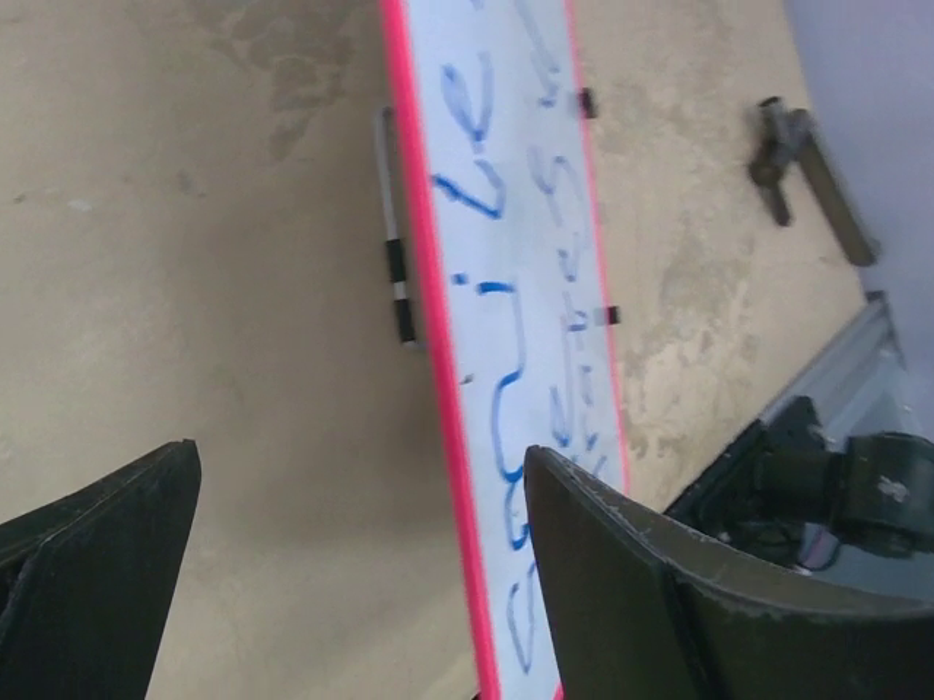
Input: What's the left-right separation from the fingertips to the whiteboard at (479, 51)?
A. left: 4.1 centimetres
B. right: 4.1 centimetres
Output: B.
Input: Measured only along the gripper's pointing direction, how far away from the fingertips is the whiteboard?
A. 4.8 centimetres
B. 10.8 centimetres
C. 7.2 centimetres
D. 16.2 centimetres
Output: D.
